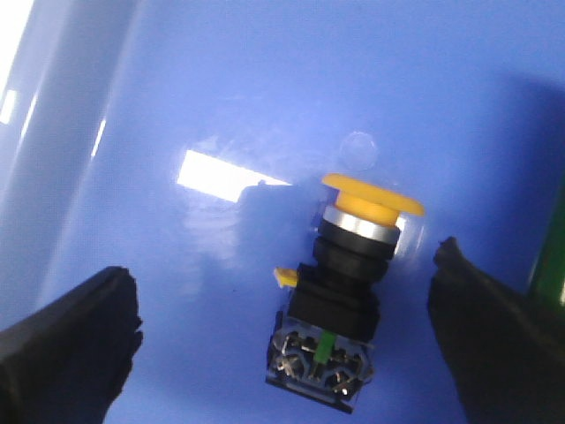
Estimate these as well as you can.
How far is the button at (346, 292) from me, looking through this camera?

15.3 cm

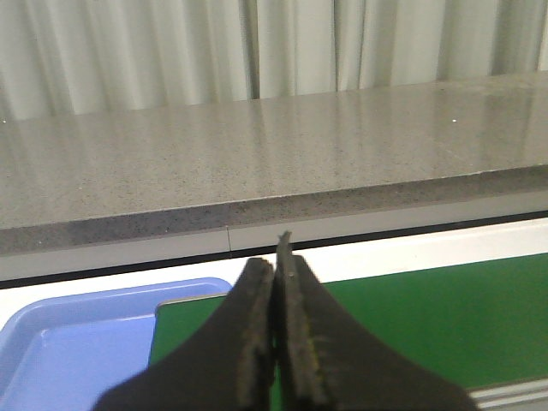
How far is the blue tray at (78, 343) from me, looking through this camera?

49.1 cm

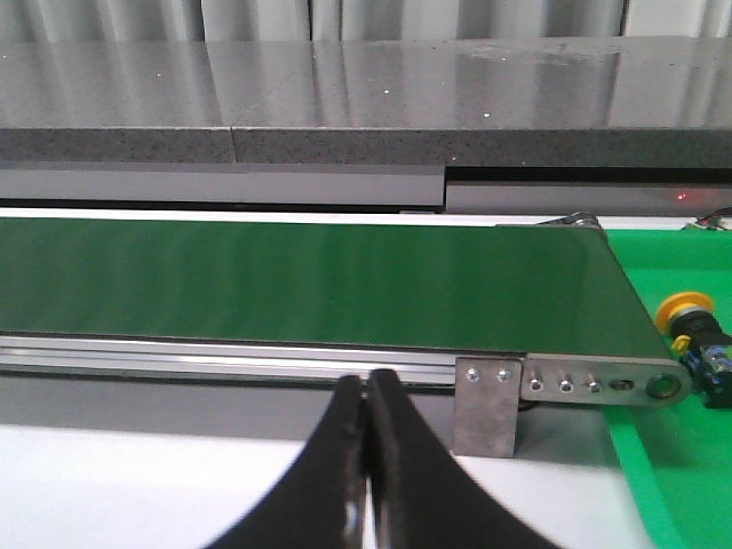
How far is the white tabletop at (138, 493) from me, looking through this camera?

30.3 cm

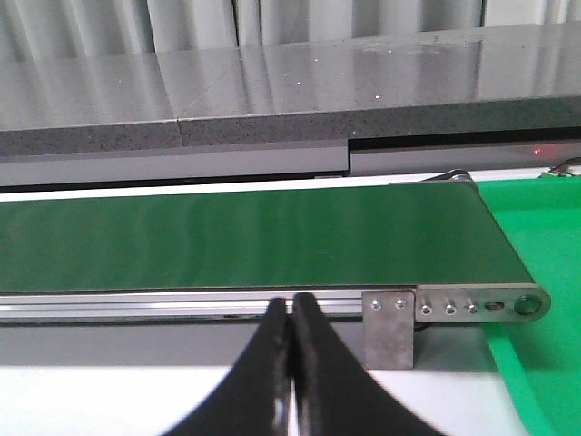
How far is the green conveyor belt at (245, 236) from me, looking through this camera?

35.8 cm

